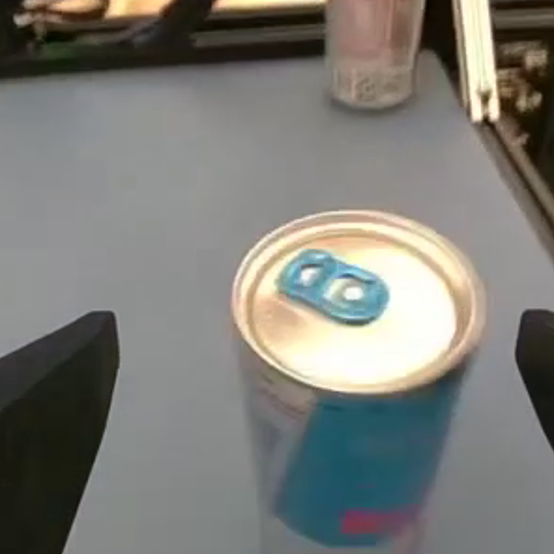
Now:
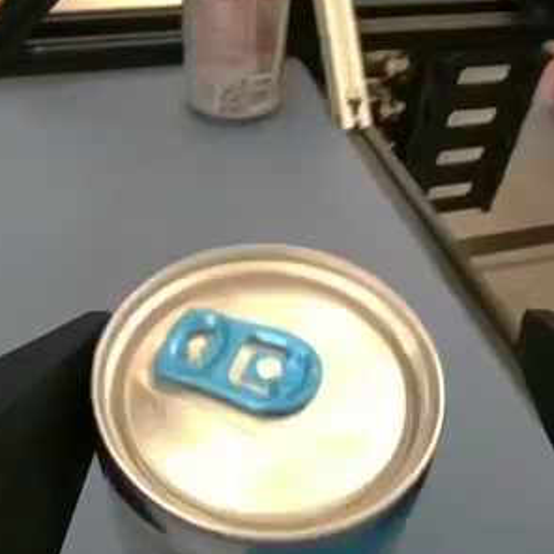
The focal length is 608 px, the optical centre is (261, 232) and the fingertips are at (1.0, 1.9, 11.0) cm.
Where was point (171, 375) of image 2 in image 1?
[286, 289]
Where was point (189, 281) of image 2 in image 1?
[309, 232]
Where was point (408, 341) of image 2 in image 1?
[458, 282]
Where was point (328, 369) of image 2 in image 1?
[393, 298]
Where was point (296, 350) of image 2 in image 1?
[374, 284]
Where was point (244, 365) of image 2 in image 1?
[337, 290]
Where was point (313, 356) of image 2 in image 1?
[384, 289]
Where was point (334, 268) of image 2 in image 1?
[413, 230]
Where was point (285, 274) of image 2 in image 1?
[378, 233]
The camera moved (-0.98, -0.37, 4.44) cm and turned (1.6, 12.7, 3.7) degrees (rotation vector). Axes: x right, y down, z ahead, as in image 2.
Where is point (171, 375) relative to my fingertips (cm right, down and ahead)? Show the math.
In image 1: (286, 289)
Lens distortion: small
Corrected for the turn = (286, 289) rotated by (-1.6, -12.7, -3.7) degrees = (154, 310)
Disparity in y = 310 − 375 = -65 px
Pixels from centre = 310 − 232 = 78 px
Depth = (focal length × move down − pixels from centre × move ahead) ÷ disparity = (608 × (-0.37) − 78 × 4.44) ÷ (-65) = (-224.96 − 346.32) ÷ (-65) = -571.28 ÷ (-65) = 8.8 cm
Right of the camera = (x − centre x) × depth ÷ focal length = (171 − 261) × 8.8 ÷ 608 = -1.3 cm
Down from the camera = (y − centre y) × depth ÷ focal length = (375 − 232) × 8.8 ÷ 608 = 2.1 cm
Offset = (right, down, depth) − fingertips = (-1.3, 2.1, 8.8) − (1.0, 1.9, 11.0) = (-2.3, 0.2, -2.2) cm
Between the fingers? maybe
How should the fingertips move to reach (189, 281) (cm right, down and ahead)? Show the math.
In image 1: (309, 232)
Lens distortion: small
Corrected for the turn = (309, 232) rotated by (-1.6, -12.7, -3.7) degrees = (174, 250)
Disparity in y = 250 − 281 = -31 px
Pixels from centre = 250 − 232 = 18 px
Depth = (focal length × move down − pixels from centre × move ahead) ÷ disparity = (608 × (-0.37) − 18 × 4.44) ÷ (-31) = (-224.96 − 79.92) ÷ (-31) = -304.88 ÷ (-31) = 9.8 cm
Right of the camera = (x − centre x) × depth ÷ focal length = (189 − 261) × 9.8 ÷ 608 = -1.2 cm
Down from the camera = (y − centre y) × depth ÷ focal length = (281 − 232) × 9.8 ÷ 608 = 0.8 cm
Offset = (right, down, depth) − fingertips = (-1.2, 0.8, 9.8) − (1.0, 1.9, 11.0) = (-2.2, -1.1, -1.2) cm
Between the fingers? maybe
